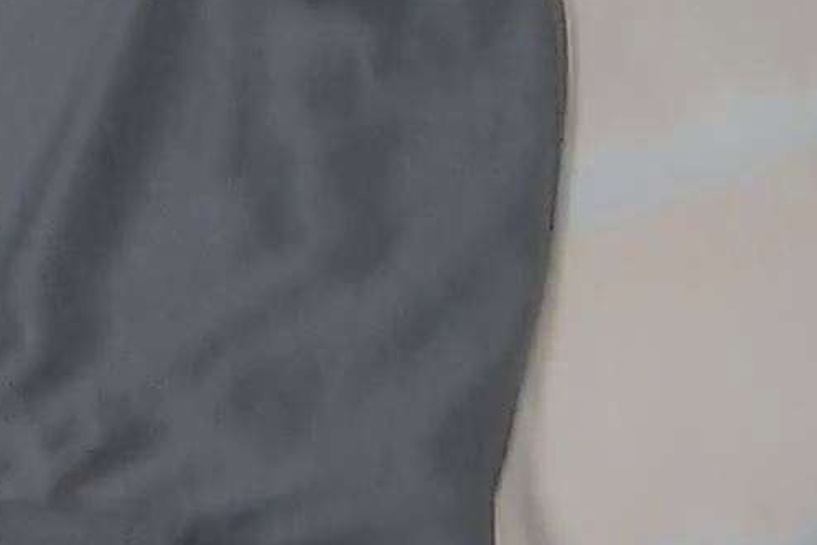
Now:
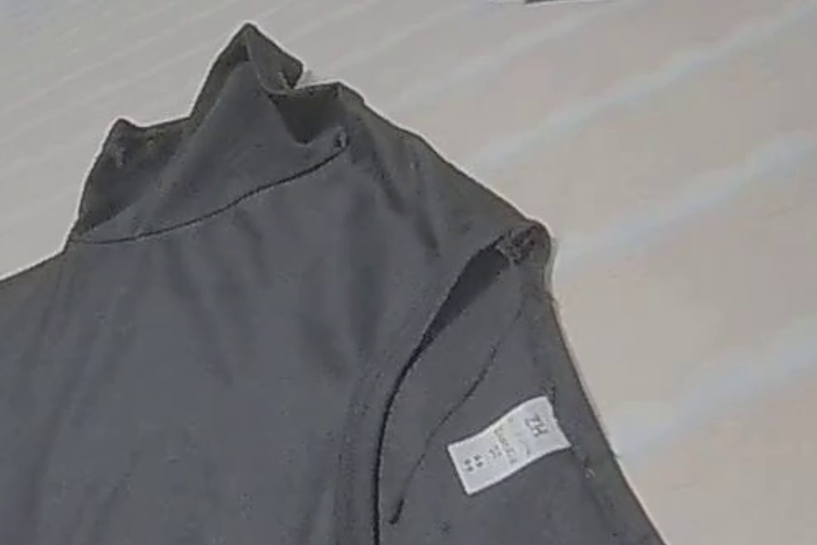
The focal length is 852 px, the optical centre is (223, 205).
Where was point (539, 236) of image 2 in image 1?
out of view
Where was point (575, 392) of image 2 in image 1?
out of view
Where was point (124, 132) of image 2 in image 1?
out of view
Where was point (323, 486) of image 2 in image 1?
out of view
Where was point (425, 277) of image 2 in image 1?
out of view
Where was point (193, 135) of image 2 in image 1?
out of view
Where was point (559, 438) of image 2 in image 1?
out of view
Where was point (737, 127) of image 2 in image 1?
out of view
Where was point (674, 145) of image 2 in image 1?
out of view
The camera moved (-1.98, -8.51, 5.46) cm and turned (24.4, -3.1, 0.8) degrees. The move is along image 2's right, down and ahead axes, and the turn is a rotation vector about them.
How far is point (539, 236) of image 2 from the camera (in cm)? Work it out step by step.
In image 1: out of view, so can't triangulate
Depth ≈ 28.6 cm
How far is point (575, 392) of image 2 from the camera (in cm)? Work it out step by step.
In image 1: out of view, so can't triangulate
Depth ≈ 22.7 cm
